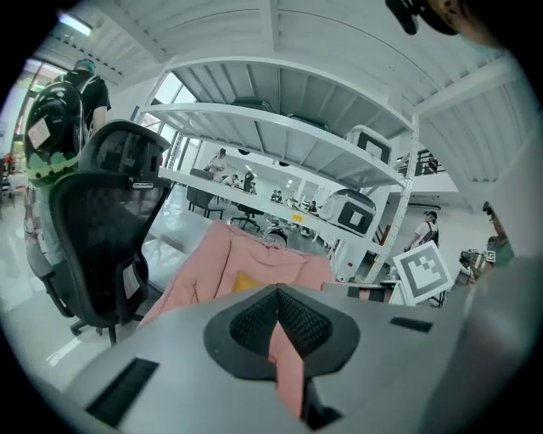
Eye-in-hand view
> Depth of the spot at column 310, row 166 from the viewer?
about 1.082 m
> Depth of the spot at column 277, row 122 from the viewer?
about 0.527 m
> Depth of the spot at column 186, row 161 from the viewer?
about 4.601 m
